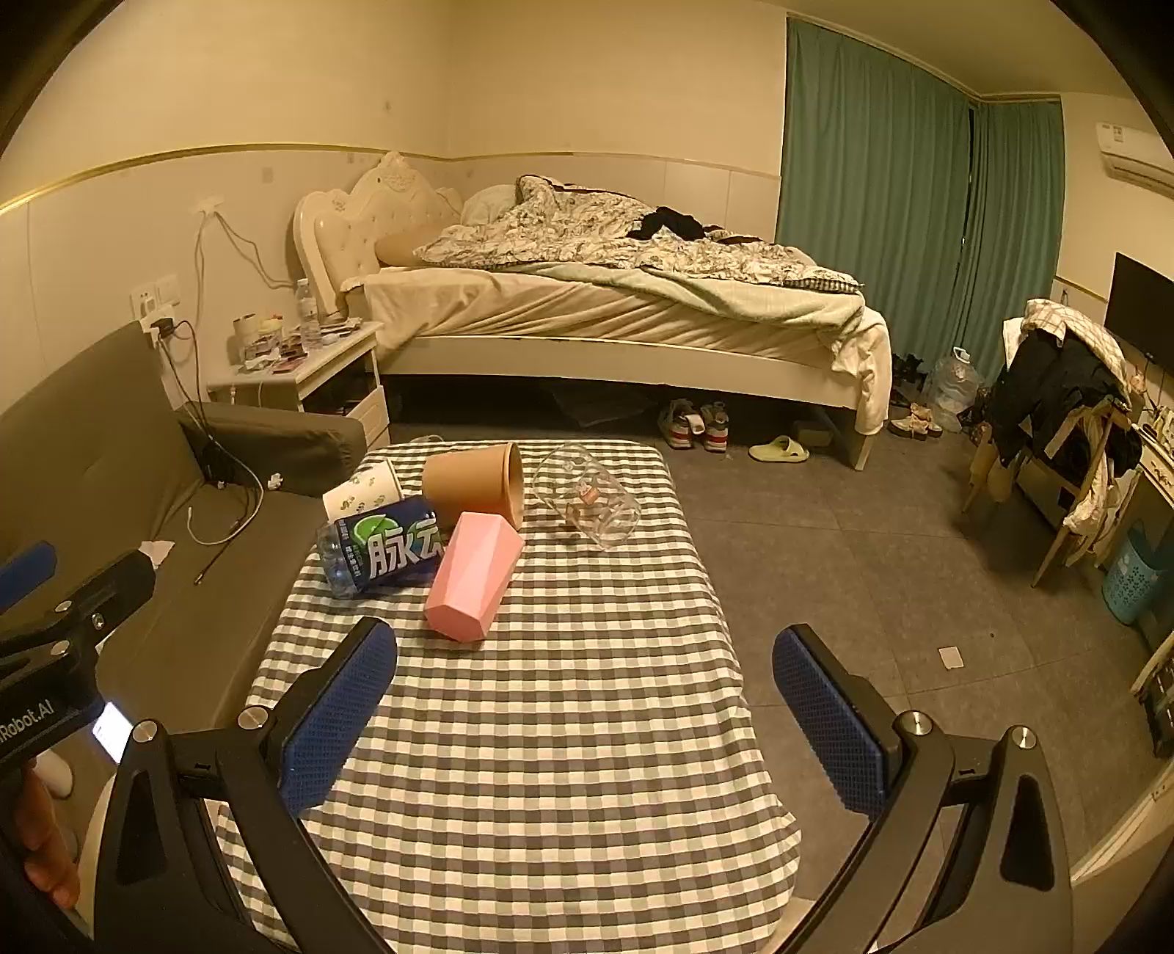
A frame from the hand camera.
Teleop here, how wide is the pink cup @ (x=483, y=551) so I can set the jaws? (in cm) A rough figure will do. About 6 centimetres.
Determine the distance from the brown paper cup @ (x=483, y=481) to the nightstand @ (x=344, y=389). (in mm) About 1194 millimetres.
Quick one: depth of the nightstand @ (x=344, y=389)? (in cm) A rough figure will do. About 132 centimetres.
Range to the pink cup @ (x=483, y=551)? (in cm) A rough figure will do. About 36 centimetres.
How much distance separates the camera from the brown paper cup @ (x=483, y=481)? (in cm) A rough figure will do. About 41 centimetres.
